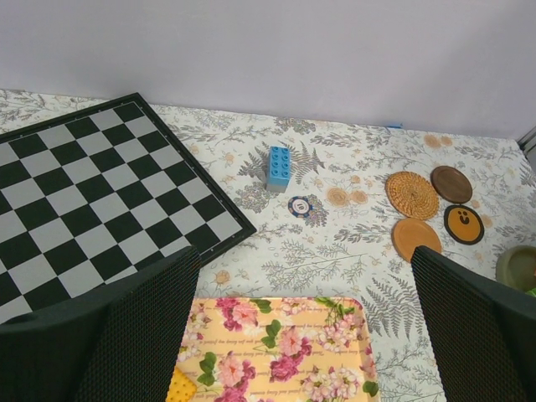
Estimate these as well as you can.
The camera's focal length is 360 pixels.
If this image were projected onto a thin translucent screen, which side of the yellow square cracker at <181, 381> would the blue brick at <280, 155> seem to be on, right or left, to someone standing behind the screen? Left
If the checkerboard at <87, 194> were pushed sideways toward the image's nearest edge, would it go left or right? Left
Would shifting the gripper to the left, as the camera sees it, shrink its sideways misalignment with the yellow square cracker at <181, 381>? Yes
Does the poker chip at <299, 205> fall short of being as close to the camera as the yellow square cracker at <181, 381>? Yes
